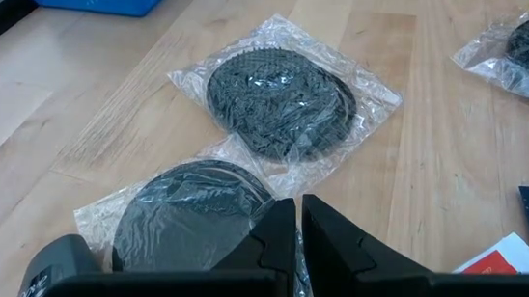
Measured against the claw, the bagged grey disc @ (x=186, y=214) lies left.
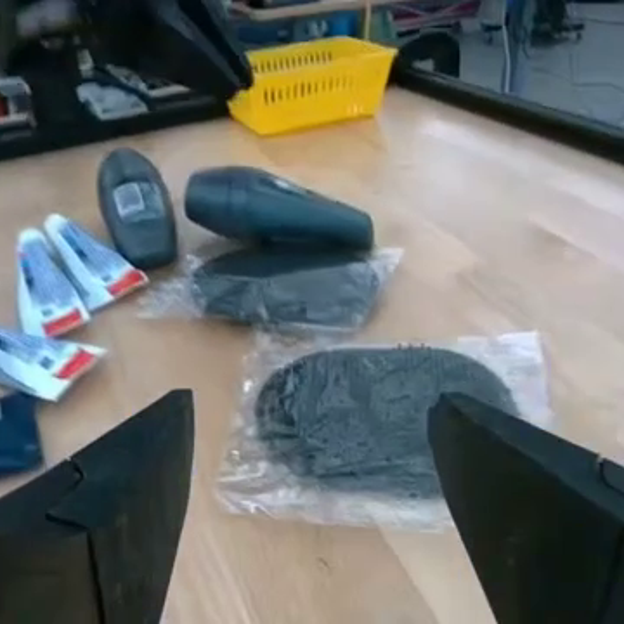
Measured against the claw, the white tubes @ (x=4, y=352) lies left.
